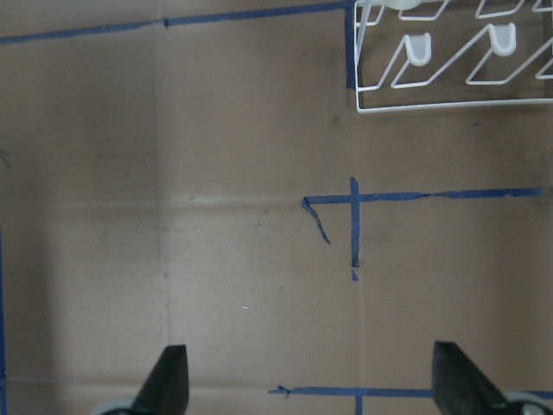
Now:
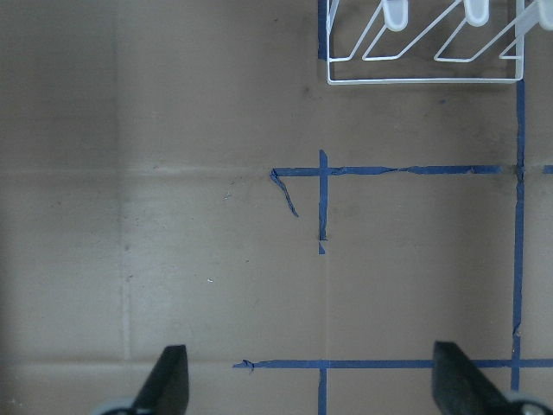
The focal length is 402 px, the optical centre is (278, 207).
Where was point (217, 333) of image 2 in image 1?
[252, 359]
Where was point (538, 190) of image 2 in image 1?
out of view
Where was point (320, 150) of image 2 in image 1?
[351, 178]
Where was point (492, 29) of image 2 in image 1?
[526, 50]
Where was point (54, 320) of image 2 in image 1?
[100, 344]
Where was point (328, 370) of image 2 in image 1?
[364, 398]
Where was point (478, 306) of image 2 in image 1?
[522, 335]
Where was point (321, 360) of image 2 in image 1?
[357, 388]
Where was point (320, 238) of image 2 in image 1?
[353, 265]
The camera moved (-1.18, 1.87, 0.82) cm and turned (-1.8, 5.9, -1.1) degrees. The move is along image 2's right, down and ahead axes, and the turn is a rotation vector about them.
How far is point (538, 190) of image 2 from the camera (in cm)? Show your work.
Same point in image 1: out of view, so can't triangulate
Depth ≈ 48.5 cm
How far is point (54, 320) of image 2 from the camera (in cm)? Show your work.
Same point in image 1: (100, 344)
Lens distortion: small
Without the rotation = (100, 344) rotated by (1.8, -5.9, 1.1) degrees = (47, 333)
Disparity in y = 333 - 320 = 13 px
Pixels from centre = 333 - 207 = 126 px
Depth = (focal length · move down - pixels from centre · move ahead) / disparity = (402 · 1.87 - 126 · 0.82) / 13 = (751.74 - 103.32) / 13 = 648.42 / 13 = 49.9 cm
